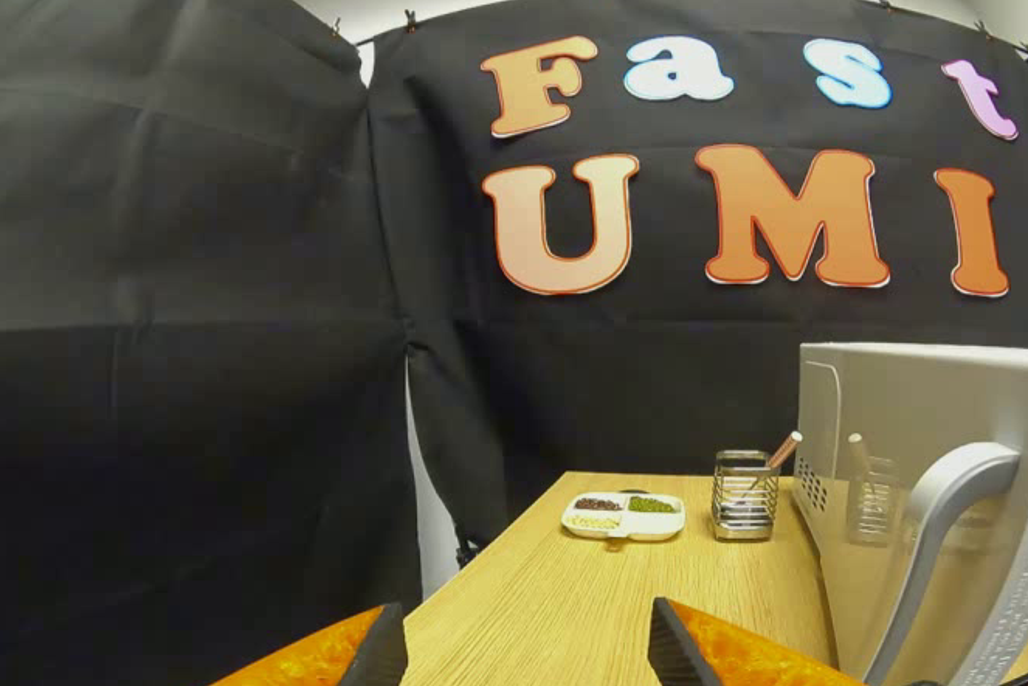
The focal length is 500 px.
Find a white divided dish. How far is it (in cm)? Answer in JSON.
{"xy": [594, 523], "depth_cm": 62.7}
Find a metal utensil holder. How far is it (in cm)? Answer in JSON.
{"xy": [745, 477], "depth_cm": 57.0}
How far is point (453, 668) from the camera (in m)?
0.326
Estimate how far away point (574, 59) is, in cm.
89.4
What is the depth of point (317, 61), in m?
0.844
